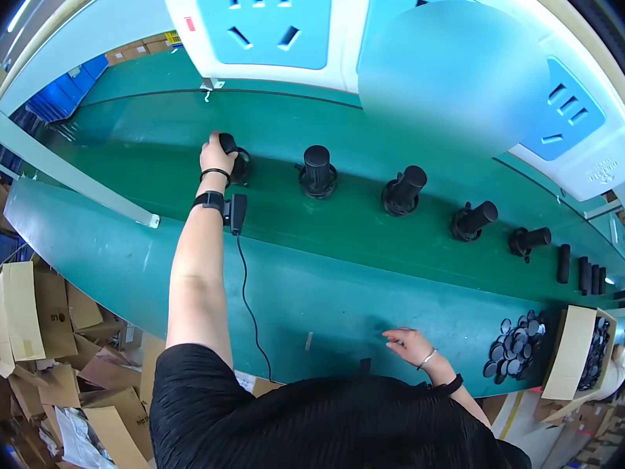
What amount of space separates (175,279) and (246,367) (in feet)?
1.254

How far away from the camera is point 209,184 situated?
399mm

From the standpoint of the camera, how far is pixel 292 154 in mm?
654

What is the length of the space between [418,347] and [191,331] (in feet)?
1.341

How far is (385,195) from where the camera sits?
59.7cm

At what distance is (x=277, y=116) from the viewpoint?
2.308 ft

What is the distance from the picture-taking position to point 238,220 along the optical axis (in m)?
0.404

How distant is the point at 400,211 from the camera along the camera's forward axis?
0.581 m

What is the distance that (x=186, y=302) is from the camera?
0.807 ft

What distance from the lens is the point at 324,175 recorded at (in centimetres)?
57.4

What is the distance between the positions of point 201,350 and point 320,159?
419 mm

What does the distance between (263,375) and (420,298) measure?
45.5 centimetres

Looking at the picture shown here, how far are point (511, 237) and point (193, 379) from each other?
3.008 feet

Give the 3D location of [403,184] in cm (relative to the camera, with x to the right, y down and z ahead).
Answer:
(20.2, -11.3, 50.3)

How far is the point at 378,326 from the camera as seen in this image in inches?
22.11

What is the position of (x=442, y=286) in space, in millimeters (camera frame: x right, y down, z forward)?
(358, 143, 588)

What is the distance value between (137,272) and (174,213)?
0.705 ft

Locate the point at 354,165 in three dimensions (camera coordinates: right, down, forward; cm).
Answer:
(12.1, -19.9, 66.9)
